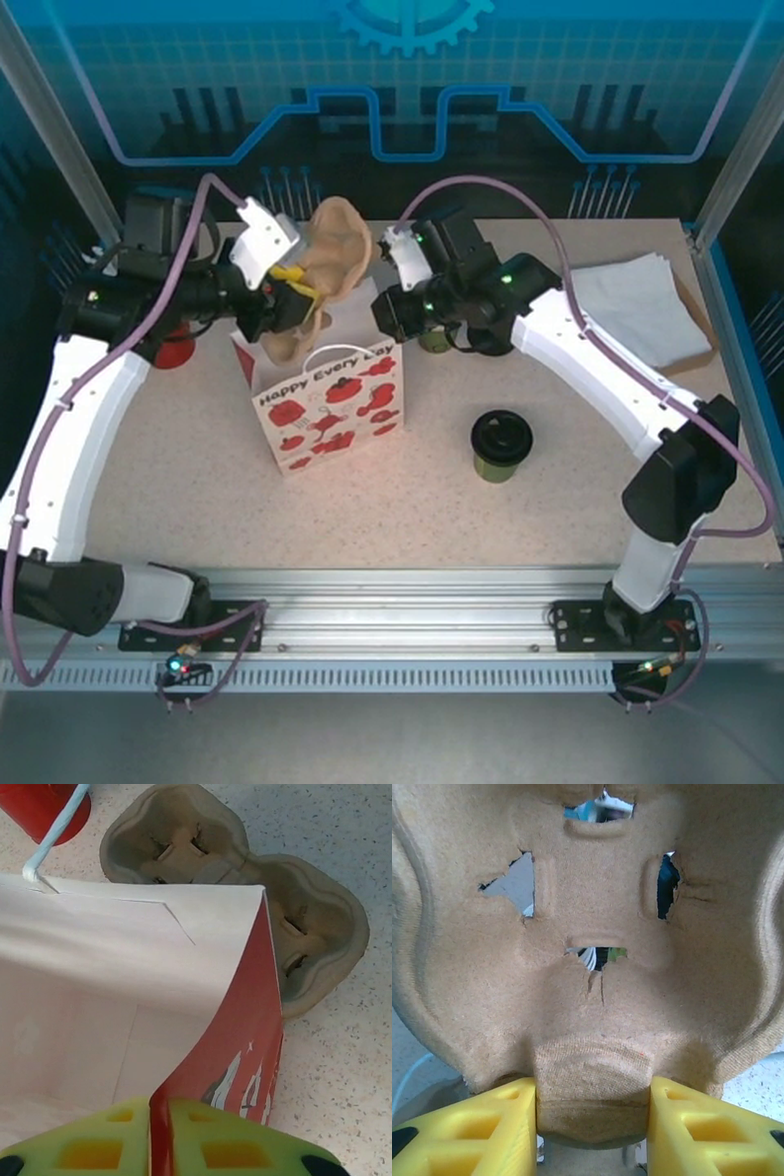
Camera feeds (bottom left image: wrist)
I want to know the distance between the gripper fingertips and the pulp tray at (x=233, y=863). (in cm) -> 23.3 cm
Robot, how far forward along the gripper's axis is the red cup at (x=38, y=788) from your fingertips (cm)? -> 36.9 cm
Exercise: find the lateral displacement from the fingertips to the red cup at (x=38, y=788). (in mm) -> left 122 mm
